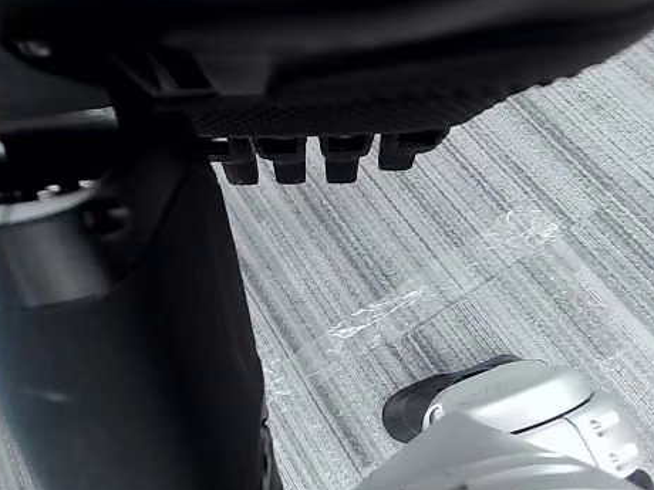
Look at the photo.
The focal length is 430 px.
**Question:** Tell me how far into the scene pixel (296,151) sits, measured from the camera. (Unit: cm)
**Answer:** The camera is 11.1 centimeters from pixel (296,151).

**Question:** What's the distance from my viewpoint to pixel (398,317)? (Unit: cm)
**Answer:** Maybe 57.0 centimeters.

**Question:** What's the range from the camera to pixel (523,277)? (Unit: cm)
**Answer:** Roughly 55.2 centimeters.

